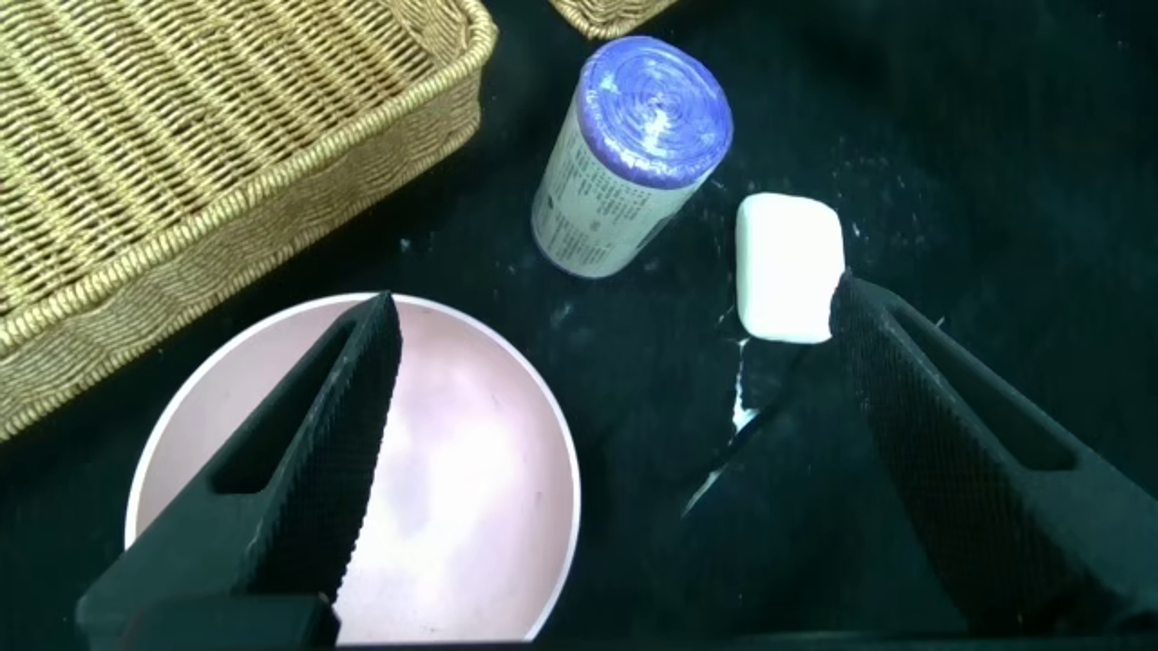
[request] Is the purple-topped roll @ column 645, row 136 more than 3 cm wide from edge to edge?
[A] No
[B] Yes
[reply] [B] Yes
[request] At a 8.9 cm opening, is the white soap bar too wide for the gripper fingers?
[A] No
[B] Yes
[reply] [A] No
[request] The purple-topped roll won't move. To reach it, does the white soap bar go up or down in the image?
[A] down
[B] up
[reply] [B] up
[request] Moving the purple-topped roll so it sits at the white soap bar: farther from the camera, or closer to the camera?
[A] closer
[B] farther
[reply] [B] farther
